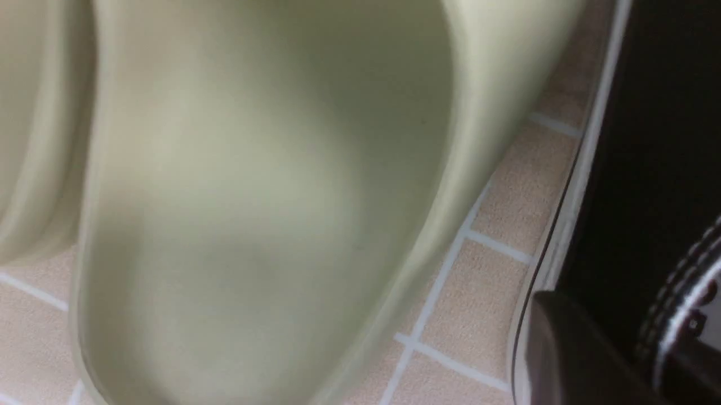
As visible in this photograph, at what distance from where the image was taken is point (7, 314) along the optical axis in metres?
0.184
